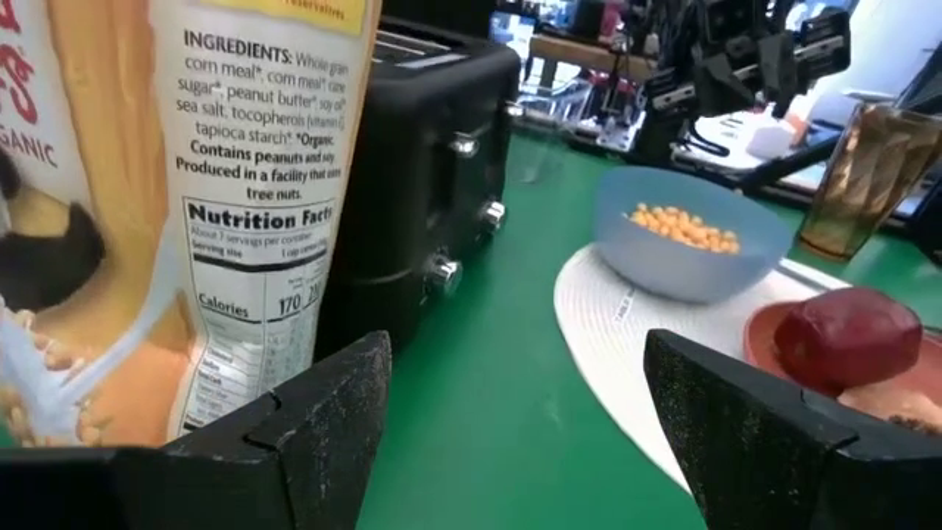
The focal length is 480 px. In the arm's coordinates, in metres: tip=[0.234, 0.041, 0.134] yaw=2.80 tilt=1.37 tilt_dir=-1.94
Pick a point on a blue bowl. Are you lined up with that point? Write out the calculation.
Blue bowl: at (692, 274)
Going straight down, the gripper lands: below the picture
Gap right in the picture: about 0.180 m
Gap up in the picture: about 0.239 m
Picture right, in the arm's axes = (cos(yaw), sin(yaw)) = (cos(2.80), sin(2.80)) = (-0.942, 0.335)
Picture up, in the arm's axes = (-sin(yaw), cos(yaw)) = (-0.335, -0.942)
Move = gap right * picture right + gap up * picture up = 0.180 * (-0.942, 0.335) + 0.239 * (-0.335, -0.942) = (-0.250, -0.165) m
New position = tip + move = (0.234, 0.041) + (-0.250, -0.165) = (-0.016, -0.124) m
Distance to move = sqrt((-0.250)^2 + (-0.165)^2) = 0.300 m
Lined up (within 0.02 m)? 0.300 >= 0.02, so no
